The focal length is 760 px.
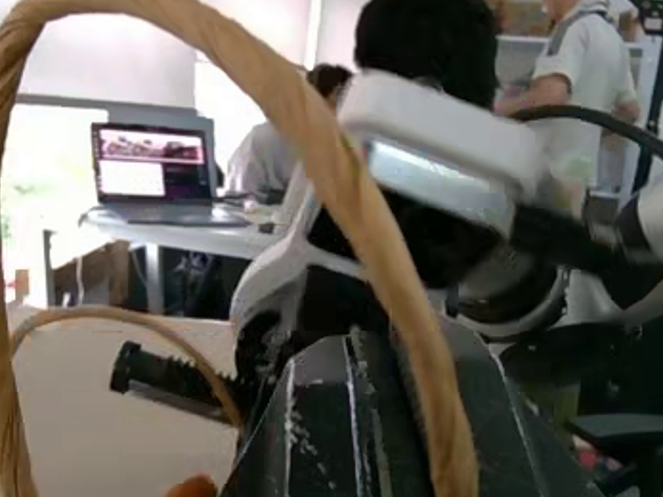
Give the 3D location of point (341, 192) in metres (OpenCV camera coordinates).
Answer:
(0.001, -0.004, 0.062)

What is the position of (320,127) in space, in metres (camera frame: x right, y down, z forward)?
(-0.001, -0.010, 0.064)

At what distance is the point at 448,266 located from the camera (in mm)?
198

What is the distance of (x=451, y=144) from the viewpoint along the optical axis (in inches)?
6.94

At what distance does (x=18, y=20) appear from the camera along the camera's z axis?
0.326 feet

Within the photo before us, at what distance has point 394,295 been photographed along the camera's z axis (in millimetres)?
61

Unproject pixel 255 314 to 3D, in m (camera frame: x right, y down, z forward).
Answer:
(-0.024, 0.021, 0.234)

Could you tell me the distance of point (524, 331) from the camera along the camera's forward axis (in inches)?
14.49

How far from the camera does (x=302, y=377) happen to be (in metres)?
0.073

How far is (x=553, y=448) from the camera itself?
0.068m

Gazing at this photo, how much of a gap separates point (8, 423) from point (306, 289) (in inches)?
3.96

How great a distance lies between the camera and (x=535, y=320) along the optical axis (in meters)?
0.362

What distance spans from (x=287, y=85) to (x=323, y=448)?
31mm

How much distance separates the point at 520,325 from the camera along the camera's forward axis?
0.363 m
